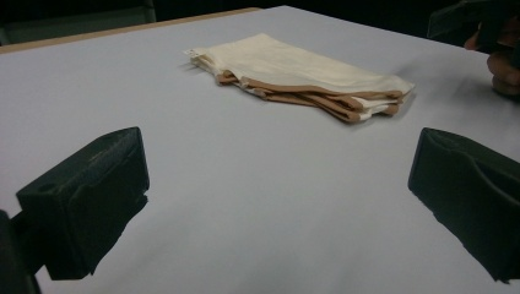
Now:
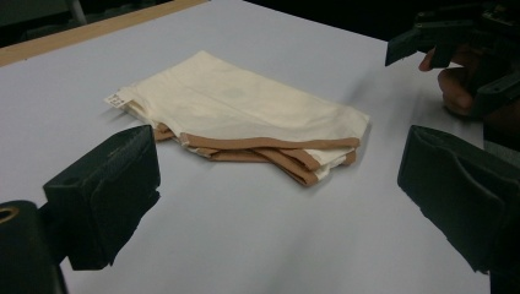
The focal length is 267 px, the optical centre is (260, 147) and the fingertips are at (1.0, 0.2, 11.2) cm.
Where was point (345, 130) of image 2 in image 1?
[389, 87]
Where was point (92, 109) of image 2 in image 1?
[171, 62]
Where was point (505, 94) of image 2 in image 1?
out of view
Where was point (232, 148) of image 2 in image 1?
[284, 91]
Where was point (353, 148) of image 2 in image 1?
[396, 101]
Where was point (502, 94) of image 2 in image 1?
out of view
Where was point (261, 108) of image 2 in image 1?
[312, 72]
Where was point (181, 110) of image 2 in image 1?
[242, 66]
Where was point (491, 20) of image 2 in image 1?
out of view
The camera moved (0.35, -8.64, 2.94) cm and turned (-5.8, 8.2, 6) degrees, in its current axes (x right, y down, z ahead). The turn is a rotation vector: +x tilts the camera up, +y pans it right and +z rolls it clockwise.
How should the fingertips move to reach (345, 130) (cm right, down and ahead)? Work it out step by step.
Same point in image 1: (389, 87)
Lens distortion: small
Without the rotation = (389, 87) rotated by (5.8, -8.2, -6) degrees = (340, 51)
Disparity in y = 51 - 130 = -79 px
Pixels from centre = 51 - 147 = -96 px
Depth = (focal length × move down - pixels from centre × move ahead) / disparity = (267 × (-8.64) - (-96) × 2.94) / (-79) = (-2306.88 - (-282.24)) / (-79) = -2024.64 / (-79) = 25.6 cm
Right of the camera = (x - centre x) × depth / focal length = (345 - 260) × 25.6 / 267 = 8.1 cm
Down from the camera = (y - centre y) × depth / focal length = (130 - 147) × 25.6 / 267 = -1.6 cm
From the fingertips = (right, down, depth) - fingertips = (8.1, -1.6, 25.6) - (1.0, 0.2, 11.2) = (7.1, -1.8, 14.4) cm
Between the fingers? no
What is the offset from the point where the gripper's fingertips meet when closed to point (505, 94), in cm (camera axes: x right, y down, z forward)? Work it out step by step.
Same point in image 1: out of view, so can't triangulate
Depth ≈ 20.1 cm
Right of the camera ≈ 18.7 cm
Down from the camera ≈ -4.0 cm
From the fingertips = (right, down, depth) - fingertips = (18.7, -4.0, 20.1) - (1.0, 0.2, 11.2) = (17.7, -4.2, 8.9) cm
Between the fingers? no
